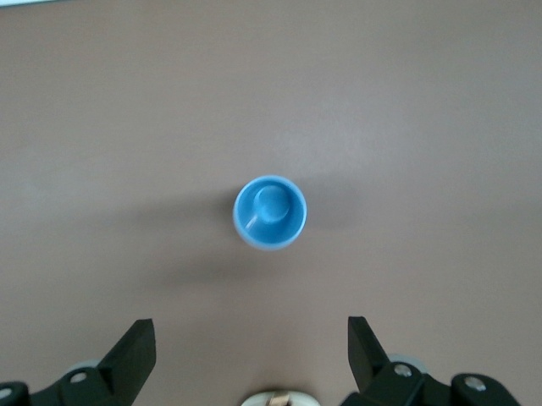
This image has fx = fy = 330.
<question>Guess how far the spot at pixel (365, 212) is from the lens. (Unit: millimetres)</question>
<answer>482 mm</answer>
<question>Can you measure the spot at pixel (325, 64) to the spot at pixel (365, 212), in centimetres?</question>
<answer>22.0 cm</answer>
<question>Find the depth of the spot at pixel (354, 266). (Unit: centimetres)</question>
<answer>48.9 cm</answer>
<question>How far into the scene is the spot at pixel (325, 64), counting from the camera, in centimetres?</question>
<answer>46.3 cm</answer>
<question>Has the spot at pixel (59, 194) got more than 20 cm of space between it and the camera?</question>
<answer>yes</answer>
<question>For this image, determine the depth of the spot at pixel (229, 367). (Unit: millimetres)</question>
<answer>508 mm</answer>
